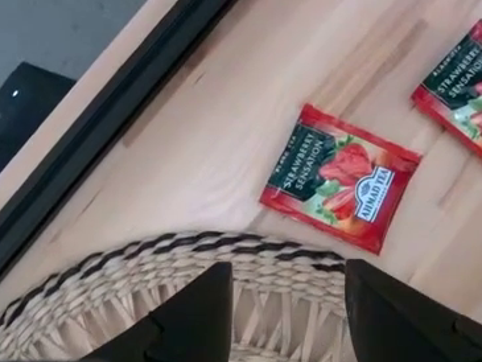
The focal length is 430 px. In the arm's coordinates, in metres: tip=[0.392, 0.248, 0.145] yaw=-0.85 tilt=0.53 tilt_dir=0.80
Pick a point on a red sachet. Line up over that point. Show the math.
Red sachet: at (342, 172)
Spot straight below the gripper: (283, 284)
Error right in the picture ≈ 0.035 m
Error up in the picture ≈ 0.064 m
Picture right, in the arm's axes = (cos(yaw), sin(yaw)) = (cos(-0.85), sin(-0.85)) = (0.660, -0.751)
Picture up, in the arm's axes = (-sin(yaw), cos(yaw)) = (0.751, 0.660)
Move = error right × picture right + error up × picture up = 0.035 × (0.660, -0.751) + 0.064 × (0.751, 0.660) = (0.071, 0.016) m
New position = tip + move = (0.392, 0.248) + (0.071, 0.016) = (0.463, 0.264) m
Length of the move = √(0.071² + 0.016²) = 0.073 m
Lined up already (within 0.02 m)? 0.073 ≥ 0.02, so no
